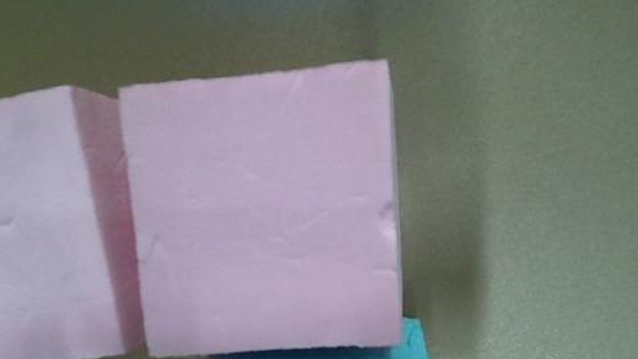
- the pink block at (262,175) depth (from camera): 11.2 centimeters.
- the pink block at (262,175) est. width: 5.8 centimeters.
